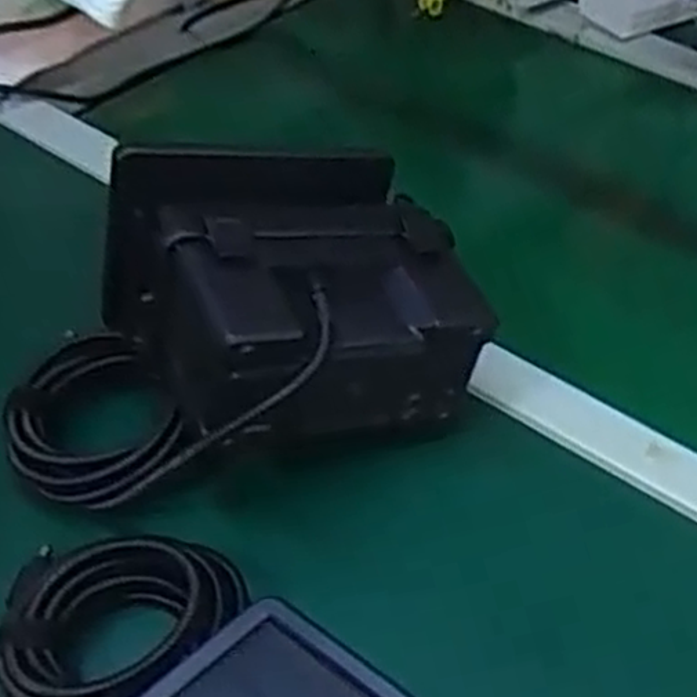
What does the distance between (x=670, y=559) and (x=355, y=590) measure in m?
0.18

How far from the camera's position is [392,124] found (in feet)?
3.30

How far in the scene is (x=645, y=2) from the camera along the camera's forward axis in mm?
1013

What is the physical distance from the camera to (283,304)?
0.56 m

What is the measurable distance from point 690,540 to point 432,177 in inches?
22.23

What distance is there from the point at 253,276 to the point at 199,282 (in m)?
0.03

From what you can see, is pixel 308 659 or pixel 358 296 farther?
pixel 358 296

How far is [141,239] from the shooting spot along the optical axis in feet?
2.00

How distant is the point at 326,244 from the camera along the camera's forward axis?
1.965 ft

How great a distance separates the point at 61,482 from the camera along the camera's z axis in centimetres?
59.4

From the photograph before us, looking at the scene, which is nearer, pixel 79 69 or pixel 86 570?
pixel 86 570

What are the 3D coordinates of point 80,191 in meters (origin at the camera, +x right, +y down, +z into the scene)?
(-0.208, -0.120, 0.886)

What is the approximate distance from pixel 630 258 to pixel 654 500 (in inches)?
16.64

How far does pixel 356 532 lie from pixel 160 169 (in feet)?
0.75

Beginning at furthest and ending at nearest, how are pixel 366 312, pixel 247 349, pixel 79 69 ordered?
1. pixel 79 69
2. pixel 366 312
3. pixel 247 349

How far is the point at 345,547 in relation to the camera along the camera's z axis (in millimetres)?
599

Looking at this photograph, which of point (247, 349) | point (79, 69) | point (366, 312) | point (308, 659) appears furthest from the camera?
point (79, 69)

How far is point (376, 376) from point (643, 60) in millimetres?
605

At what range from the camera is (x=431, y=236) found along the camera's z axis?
62.5 cm

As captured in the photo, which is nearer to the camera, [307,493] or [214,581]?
[214,581]

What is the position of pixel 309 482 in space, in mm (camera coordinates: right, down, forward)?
(-23, 79, 617)

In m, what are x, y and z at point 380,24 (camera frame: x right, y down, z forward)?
(0.035, -0.318, 1.096)

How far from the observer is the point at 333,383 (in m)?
0.56
